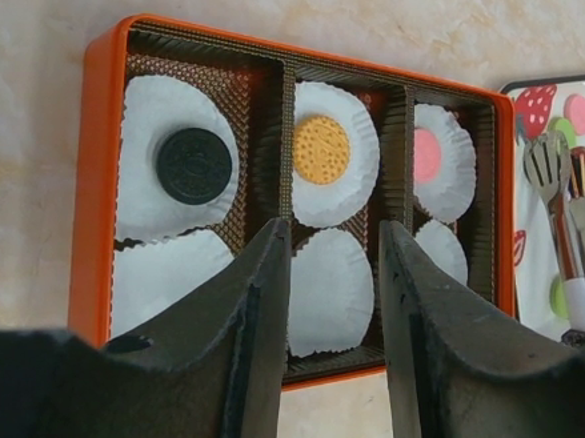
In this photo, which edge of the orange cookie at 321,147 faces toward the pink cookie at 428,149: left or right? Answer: right
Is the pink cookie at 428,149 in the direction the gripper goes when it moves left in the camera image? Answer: no
